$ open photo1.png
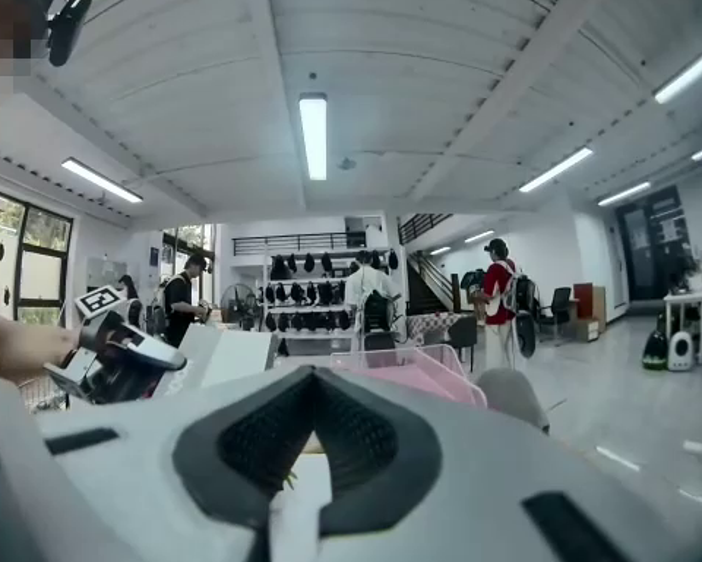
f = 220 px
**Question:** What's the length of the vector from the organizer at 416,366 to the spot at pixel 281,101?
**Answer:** 1.88 metres.

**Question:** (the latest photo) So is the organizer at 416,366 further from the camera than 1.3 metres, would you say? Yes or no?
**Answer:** No.

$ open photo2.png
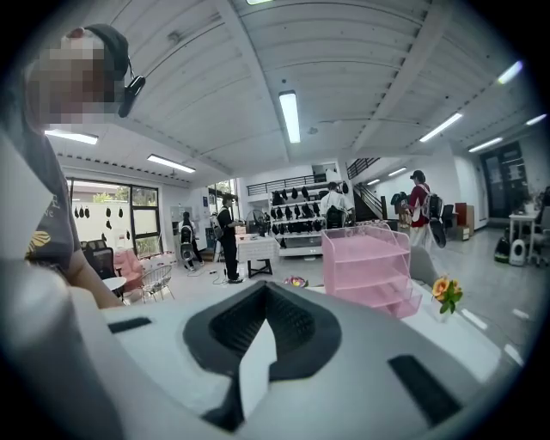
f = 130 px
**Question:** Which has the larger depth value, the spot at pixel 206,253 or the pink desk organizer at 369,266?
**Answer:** The spot at pixel 206,253.

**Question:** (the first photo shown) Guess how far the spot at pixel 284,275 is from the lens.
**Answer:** 3.10 metres.

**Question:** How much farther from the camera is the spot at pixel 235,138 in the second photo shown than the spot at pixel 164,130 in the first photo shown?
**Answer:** 0.96 metres.

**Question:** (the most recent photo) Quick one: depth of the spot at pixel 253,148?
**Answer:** 2.89 metres.

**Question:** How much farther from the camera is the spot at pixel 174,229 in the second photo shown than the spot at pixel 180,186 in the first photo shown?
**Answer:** 0.91 metres.

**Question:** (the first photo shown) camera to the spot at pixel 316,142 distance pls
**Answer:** 1.66 metres.

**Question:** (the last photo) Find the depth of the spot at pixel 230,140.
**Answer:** 2.42 metres.

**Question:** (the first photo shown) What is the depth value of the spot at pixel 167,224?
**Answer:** 3.29 metres.

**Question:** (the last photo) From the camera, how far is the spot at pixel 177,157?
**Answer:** 2.58 metres.

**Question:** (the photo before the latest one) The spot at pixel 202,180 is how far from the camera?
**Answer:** 2.49 metres.

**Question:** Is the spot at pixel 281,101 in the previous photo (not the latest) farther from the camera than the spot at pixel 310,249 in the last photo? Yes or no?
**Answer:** No.

